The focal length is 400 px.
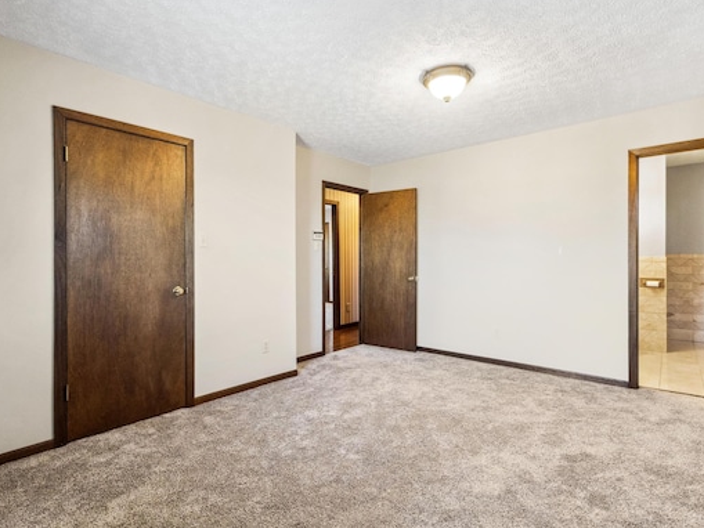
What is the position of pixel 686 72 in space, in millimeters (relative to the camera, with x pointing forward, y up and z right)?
(2863, 1368, 2397)

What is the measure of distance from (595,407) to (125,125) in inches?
165

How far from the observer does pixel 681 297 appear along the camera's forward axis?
5898 mm

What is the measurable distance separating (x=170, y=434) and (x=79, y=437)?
580 millimetres

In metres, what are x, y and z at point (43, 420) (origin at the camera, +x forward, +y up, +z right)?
(2.53, -1.00, -1.96)

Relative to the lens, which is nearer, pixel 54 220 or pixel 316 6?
pixel 316 6

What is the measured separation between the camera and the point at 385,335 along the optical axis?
5427 millimetres

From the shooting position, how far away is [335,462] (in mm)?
2311

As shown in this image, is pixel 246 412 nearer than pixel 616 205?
Yes

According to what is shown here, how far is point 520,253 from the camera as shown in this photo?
4340 mm

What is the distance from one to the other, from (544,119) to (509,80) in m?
1.07

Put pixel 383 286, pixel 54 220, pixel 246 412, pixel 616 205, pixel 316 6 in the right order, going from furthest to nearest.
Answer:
1. pixel 383 286
2. pixel 616 205
3. pixel 246 412
4. pixel 54 220
5. pixel 316 6

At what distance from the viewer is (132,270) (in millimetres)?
2971

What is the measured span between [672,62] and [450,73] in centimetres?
151

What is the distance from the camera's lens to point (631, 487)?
2015 millimetres

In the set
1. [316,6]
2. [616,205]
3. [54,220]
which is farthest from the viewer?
[616,205]

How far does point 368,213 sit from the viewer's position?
223 inches

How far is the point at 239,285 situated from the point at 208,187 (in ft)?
2.94

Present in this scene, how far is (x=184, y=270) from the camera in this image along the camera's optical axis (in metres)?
3.27

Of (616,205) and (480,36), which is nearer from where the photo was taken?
(480,36)

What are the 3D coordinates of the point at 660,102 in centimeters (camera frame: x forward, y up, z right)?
(344, 139, 266)

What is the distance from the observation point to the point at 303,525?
5.75ft

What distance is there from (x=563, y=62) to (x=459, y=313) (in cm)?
287
